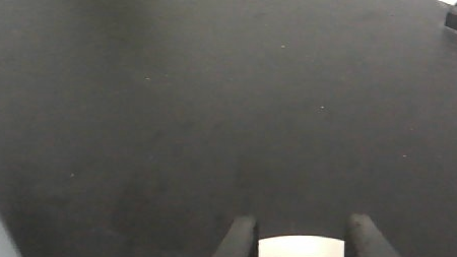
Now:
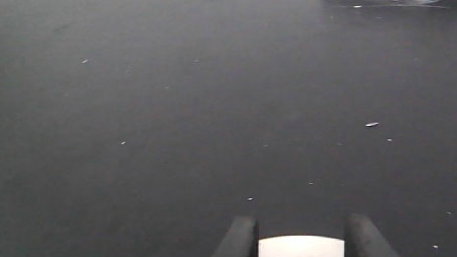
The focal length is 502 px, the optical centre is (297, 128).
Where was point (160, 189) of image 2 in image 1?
[350, 137]
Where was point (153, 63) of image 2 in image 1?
[330, 57]
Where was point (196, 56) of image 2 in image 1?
[358, 59]
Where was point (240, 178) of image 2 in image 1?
[397, 143]
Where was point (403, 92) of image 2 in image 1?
out of view
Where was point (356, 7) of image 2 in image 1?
out of view
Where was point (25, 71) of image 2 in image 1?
[242, 42]
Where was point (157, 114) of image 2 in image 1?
[340, 93]
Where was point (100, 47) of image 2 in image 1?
[289, 36]
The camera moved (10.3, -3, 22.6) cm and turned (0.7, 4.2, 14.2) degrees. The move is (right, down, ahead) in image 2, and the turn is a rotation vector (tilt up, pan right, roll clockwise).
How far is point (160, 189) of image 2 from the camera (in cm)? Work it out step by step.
Same point in image 1: (350, 137)
Lens distortion: small
Without the rotation = (350, 137) rotated by (-0.7, -4.2, -14.2) degrees = (315, 134)
Disparity in x = 315 − 160 = 155 px
Pixels from centre = 315 − 297 = 18 px
Depth = (focal length × move right − pixels from centre × move ahead) / disparity = (502 × 10.3 − 18 × 22.6) / 155 = (5170.6 − 406.8) / 155 = 4763.8 / 155 = 30.7 cm
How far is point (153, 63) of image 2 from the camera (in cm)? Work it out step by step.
Same point in image 1: (330, 57)
Lens distortion: small
Without the rotation = (330, 57) rotated by (-0.7, -4.2, -14.2) degrees = (276, 62)
Disparity in x = 276 − 153 = 123 px
Pixels from centre = 276 − 297 = -21 px
Depth = (focal length × move right − pixels from centre × move ahead) / disparity = (502 × 10.3 − (-21) × 22.6) / 123 = (5170.6 − (-474.6)) / 123 = 5645.2 / 123 = 45.9 cm
